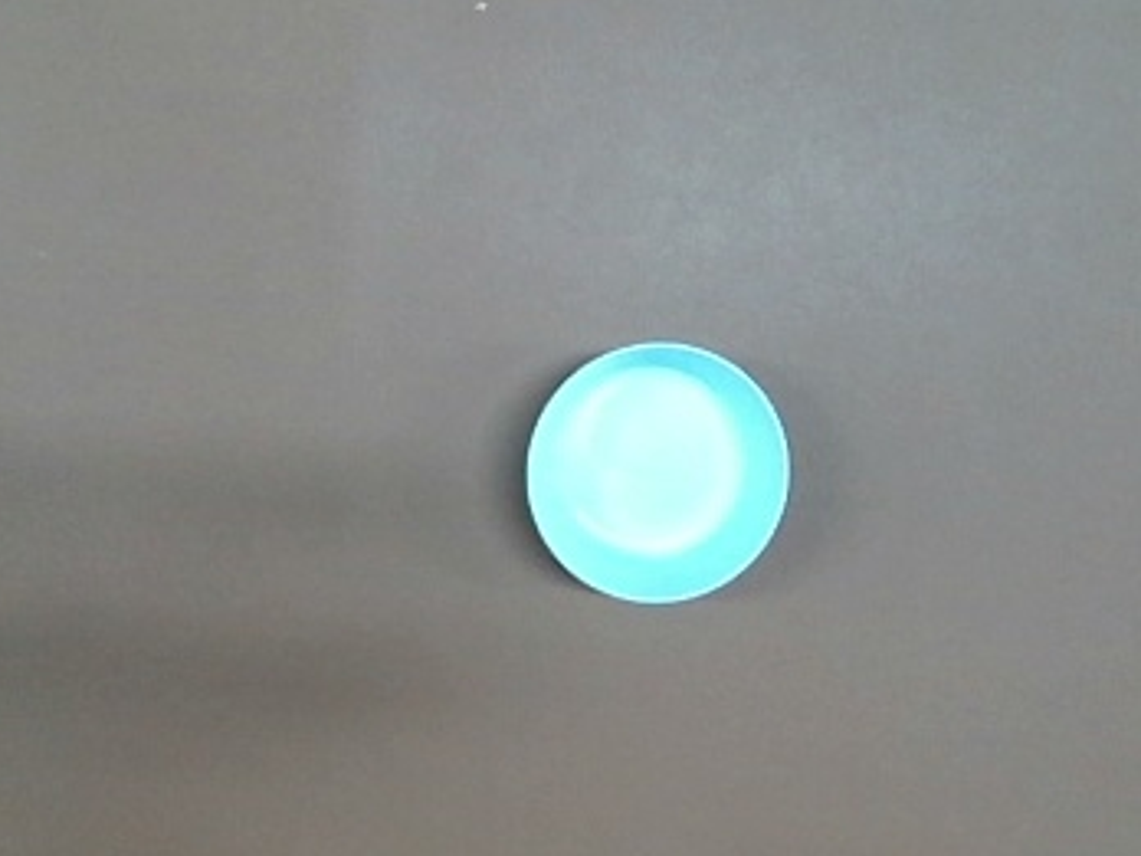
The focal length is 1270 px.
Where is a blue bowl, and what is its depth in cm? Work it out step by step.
Position in the image: (660, 441)
Opposite edges: (529, 473), (788, 473)
Size in pixels = 788 - 529 = 259 px
Actual size ≈ 12.0 cm
Distance from the camera = focal length · actual size / size in pixels = 1270 · 12.0 / 259 = 58.8 cm
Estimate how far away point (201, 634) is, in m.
0.63
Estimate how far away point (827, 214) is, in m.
0.60
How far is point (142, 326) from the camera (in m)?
0.61
